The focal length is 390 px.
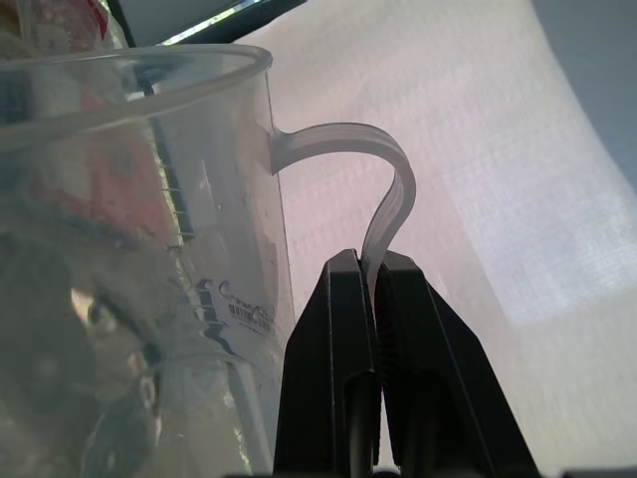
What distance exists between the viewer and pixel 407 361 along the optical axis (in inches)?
2.50

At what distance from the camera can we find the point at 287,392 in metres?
0.06

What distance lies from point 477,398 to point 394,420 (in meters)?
0.02

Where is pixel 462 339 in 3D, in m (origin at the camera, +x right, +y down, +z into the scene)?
(0.025, 0.016, 0.065)

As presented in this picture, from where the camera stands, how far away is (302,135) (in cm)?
8.9

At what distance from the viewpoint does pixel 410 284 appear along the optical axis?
0.07m

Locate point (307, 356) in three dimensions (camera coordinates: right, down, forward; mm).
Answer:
(-1, 20, 67)

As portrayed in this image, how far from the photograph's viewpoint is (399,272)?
2.98 inches

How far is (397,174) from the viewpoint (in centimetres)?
8.1

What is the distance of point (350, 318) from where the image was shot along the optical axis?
7.2 cm

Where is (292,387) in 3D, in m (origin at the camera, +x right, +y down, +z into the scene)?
(-0.003, 0.023, 0.062)

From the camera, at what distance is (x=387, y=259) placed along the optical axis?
8.0 centimetres

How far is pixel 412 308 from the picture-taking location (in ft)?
0.23

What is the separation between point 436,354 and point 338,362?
1.6 centimetres
